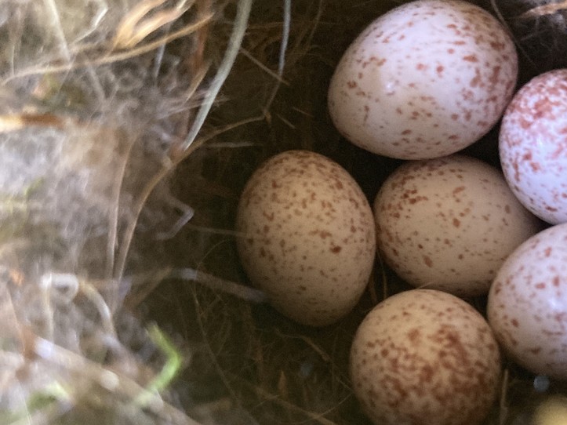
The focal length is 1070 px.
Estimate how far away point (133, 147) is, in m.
0.080
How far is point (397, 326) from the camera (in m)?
0.084
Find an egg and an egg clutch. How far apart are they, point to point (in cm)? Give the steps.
Egg: pixel (424, 79), depth ≈ 8.7 cm
Egg clutch: pixel (461, 220), depth ≈ 9.0 cm
Offset across the image ≈ 1.2 cm
Depth offset = 9.0 − 8.7 = 0.3 cm
Straight-line distance = √(offset across the image² + depth offset²) = √(1.2² + 0.3²) = 1.2 cm
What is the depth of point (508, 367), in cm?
8.9
